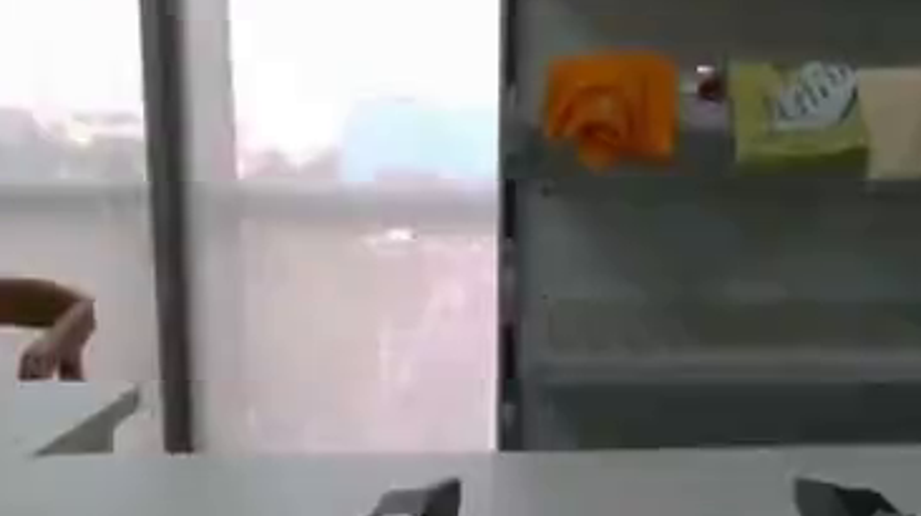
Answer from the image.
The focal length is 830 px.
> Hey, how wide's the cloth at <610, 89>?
0.180 m
